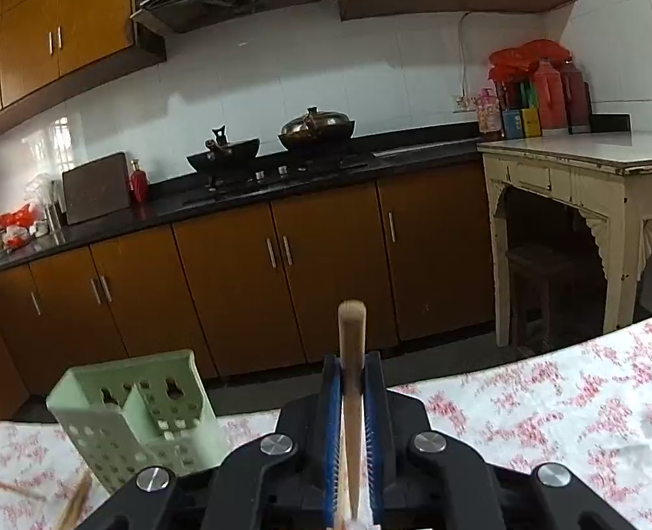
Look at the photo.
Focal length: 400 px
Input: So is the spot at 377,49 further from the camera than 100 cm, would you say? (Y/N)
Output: Y
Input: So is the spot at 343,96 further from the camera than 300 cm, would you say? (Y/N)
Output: N
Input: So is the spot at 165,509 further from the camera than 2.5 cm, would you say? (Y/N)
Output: Y
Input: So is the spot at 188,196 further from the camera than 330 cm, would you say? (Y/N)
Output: N
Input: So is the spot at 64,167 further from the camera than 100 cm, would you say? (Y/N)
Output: Y
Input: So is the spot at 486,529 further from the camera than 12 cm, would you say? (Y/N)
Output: N
